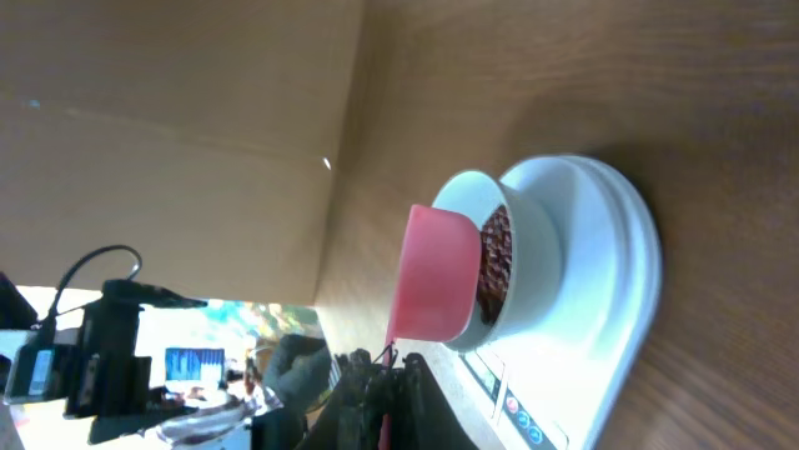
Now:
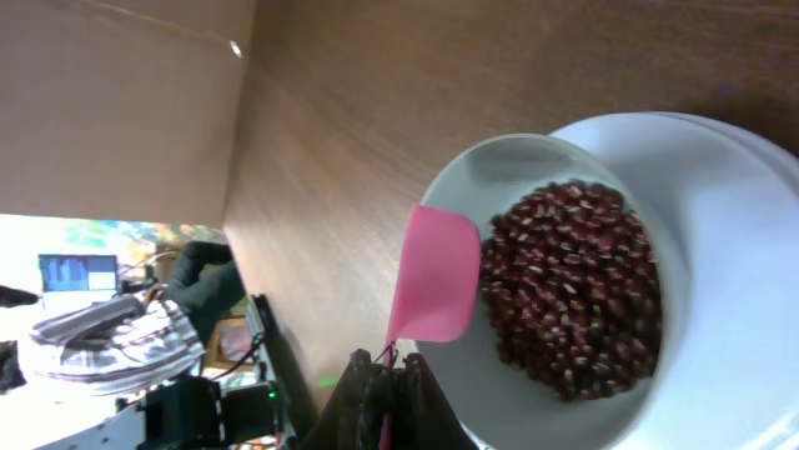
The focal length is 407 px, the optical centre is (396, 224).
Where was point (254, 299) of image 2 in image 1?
[337, 358]
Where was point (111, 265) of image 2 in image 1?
[219, 358]
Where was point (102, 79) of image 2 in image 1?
[234, 192]
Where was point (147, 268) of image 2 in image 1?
[249, 360]
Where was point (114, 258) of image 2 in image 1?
[222, 351]
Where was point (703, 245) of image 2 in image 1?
[564, 218]
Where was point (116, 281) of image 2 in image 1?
[222, 373]
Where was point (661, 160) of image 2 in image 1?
[545, 178]
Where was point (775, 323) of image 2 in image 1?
[596, 250]
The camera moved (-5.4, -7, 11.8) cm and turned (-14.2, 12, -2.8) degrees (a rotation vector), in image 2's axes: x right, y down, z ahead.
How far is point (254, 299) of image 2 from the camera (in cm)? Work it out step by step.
Same point in image 1: (337, 358)
Lens distortion: small
With the camera's turn undone = (337, 358) rotated by (14.2, -12, 2.8) degrees = (247, 251)
Parallax in y = 251 − 299 = -48 px
Pixels from centre = 251 − 224 = 27 px
Depth = (focal length × move down − pixels from centre × move ahead) / parallax = (407 × (-7) − 27 × 11.8) / (-48) = (-2849 − 318.6) / (-48) = -3167.6 / (-48) = 66.0 cm
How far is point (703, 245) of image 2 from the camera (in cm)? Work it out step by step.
Same point in image 1: (564, 218)
Lens distortion: small
With the camera's turn undone = (564, 218) rotated by (14.2, -12, 2.8) degrees = (477, 124)
Parallax in x = 477 − 703 = -226 px
Pixels from centre = 477 − 396 = 81 px
Depth = (focal length × move right − pixels from centre × move ahead) / parallax = (407 × (-5.4) − 81 × 11.8) / (-226) = (-2197.8 − 955.8) / (-226) = -3153.6 / (-226) = 14.0 cm
